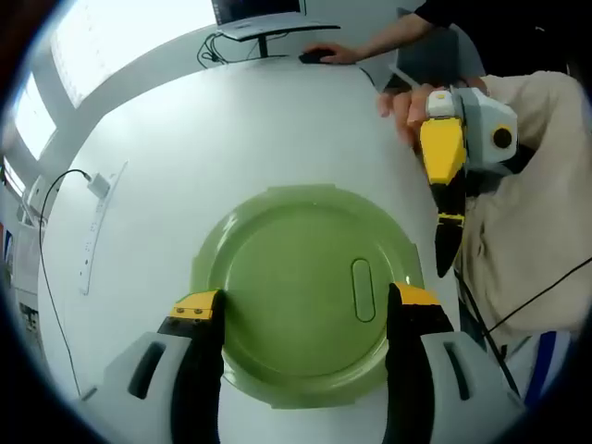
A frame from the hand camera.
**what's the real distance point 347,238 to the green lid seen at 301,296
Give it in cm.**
Straight line: 5.0 cm.

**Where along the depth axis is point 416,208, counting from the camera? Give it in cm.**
It's roughly 21.9 cm from the lens.

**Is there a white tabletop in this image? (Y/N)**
Y.

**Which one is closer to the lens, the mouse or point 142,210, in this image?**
Point 142,210 is closer to the camera.

